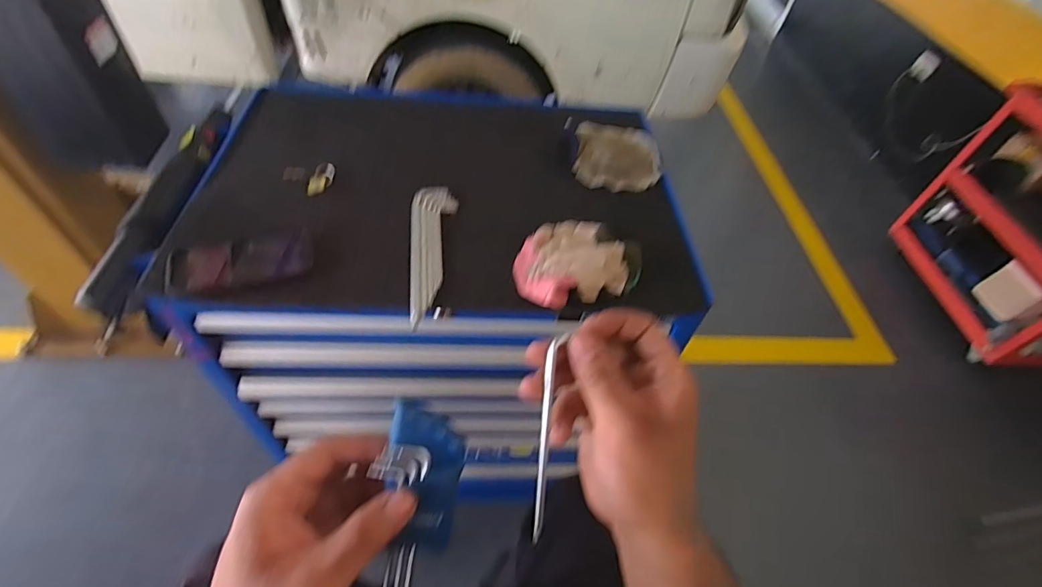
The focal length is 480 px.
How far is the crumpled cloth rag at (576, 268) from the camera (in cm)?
60.7
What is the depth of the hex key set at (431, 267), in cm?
61.5
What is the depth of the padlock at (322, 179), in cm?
67.7
